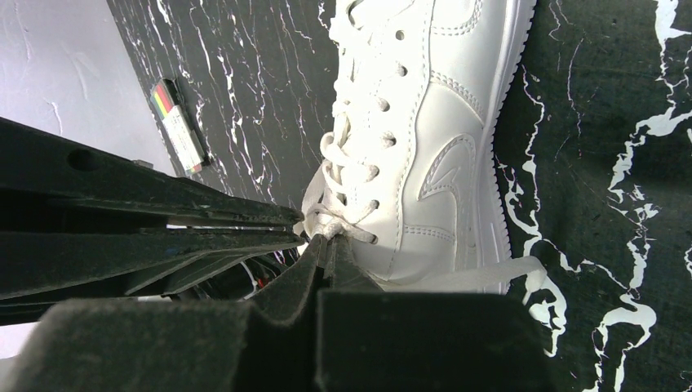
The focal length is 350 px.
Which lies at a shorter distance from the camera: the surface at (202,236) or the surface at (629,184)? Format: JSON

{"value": "surface at (202,236)"}

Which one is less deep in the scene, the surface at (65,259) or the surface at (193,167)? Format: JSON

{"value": "surface at (65,259)"}

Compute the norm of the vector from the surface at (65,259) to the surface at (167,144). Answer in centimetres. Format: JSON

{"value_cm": 67.8}

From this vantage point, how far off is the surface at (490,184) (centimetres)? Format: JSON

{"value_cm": 19.3}

